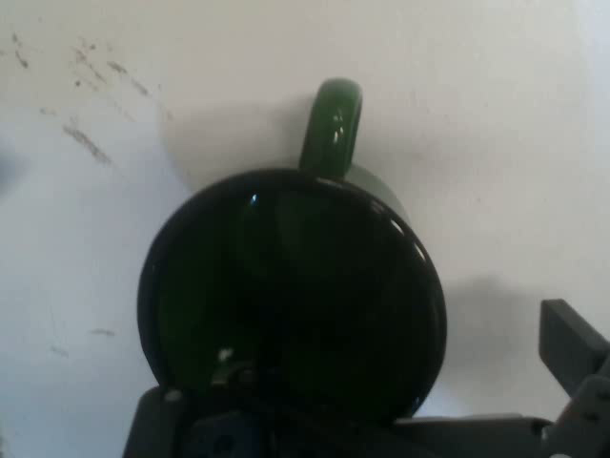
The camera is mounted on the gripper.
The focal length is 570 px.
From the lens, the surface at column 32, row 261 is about 25.4cm away.
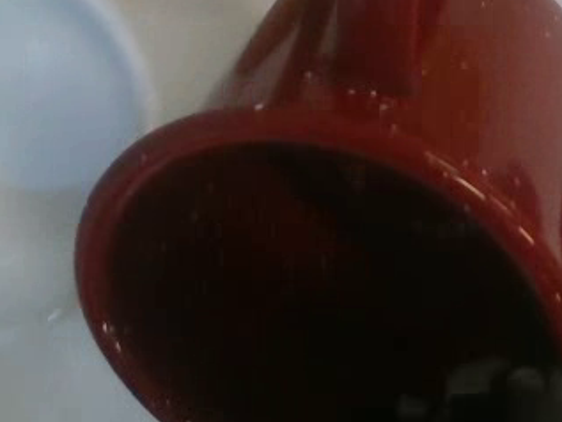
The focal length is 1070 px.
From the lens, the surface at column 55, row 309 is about 41.2cm away.
